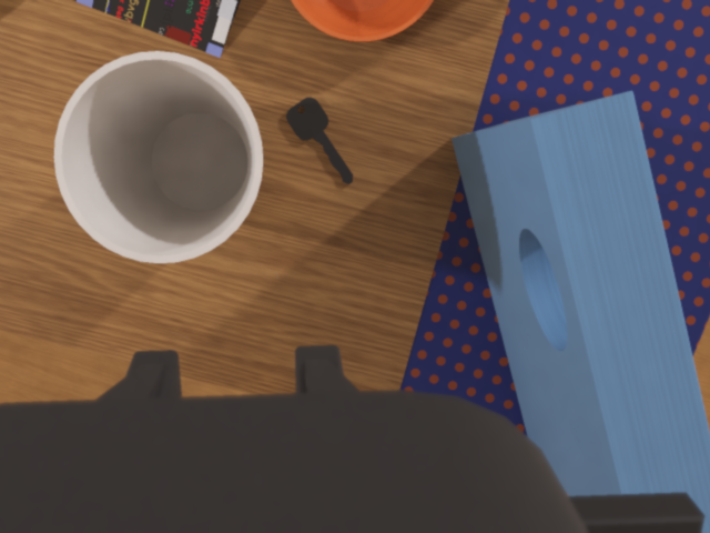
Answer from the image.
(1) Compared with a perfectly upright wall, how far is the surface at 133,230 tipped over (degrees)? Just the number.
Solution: 6
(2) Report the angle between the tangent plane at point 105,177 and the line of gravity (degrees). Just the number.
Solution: 6
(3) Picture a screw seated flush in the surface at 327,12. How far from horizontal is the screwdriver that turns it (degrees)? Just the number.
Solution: 53
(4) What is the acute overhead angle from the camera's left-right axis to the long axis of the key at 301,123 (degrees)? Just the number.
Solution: 56
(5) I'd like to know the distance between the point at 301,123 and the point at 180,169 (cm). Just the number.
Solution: 7
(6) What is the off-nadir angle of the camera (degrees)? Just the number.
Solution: 8
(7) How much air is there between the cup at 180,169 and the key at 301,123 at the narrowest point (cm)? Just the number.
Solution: 2
